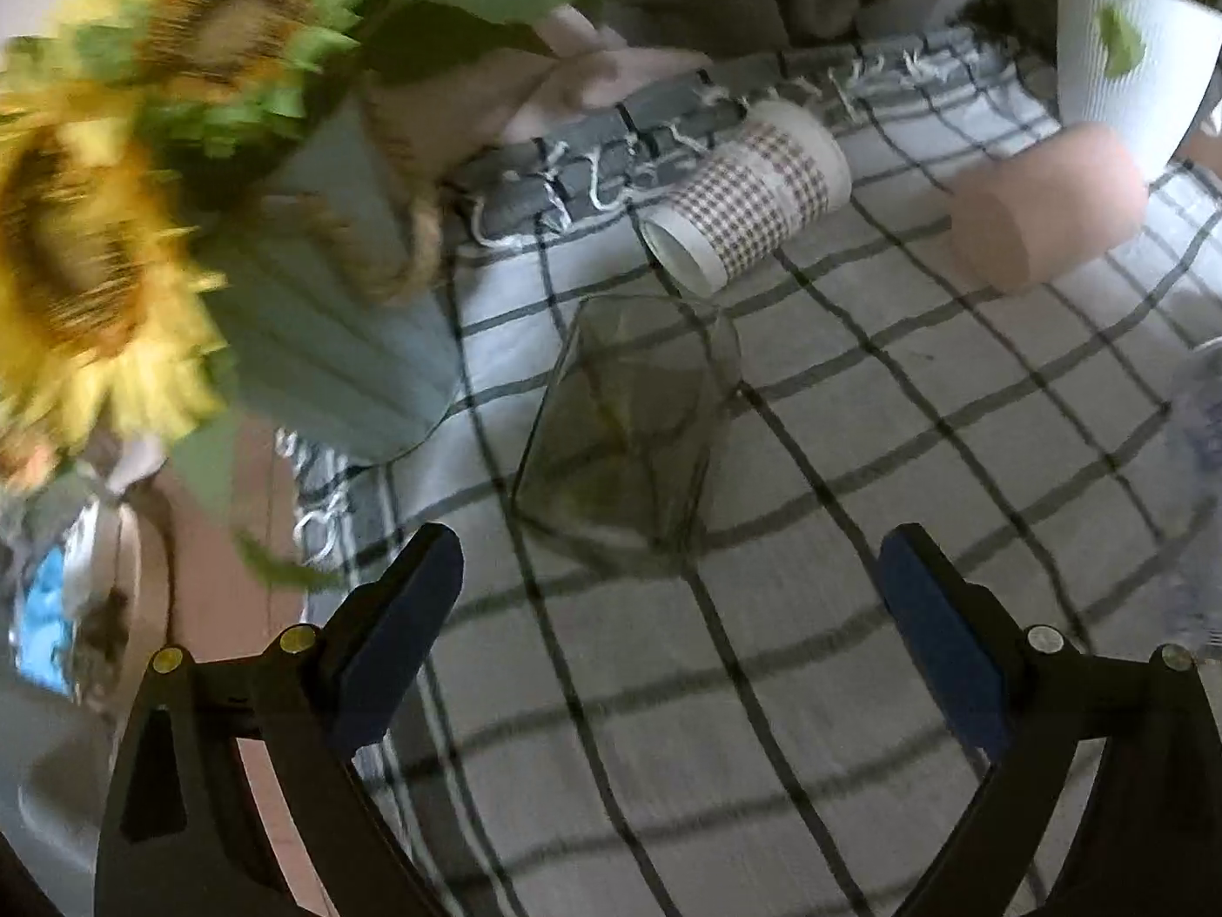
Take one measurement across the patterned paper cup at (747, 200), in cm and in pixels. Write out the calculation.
Actual size ~ 5.3 cm
Edges: (707, 159), (785, 239)
Apparent size = sqrt((785 - 707)**2 + (239 - 159)**2) = 112 px
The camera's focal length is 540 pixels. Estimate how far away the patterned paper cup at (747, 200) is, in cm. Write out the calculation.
Distance = focal length * actual size / apparent size = 540 * 5.3 / 112 = 25.6 cm
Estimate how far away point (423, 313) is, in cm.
22.9
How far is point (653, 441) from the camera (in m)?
0.23
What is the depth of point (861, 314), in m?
0.24
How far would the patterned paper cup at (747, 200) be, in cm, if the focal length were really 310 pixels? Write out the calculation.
Distance = focal length * actual size / apparent size = 310 * 5.3 / 112 = 14.7 cm
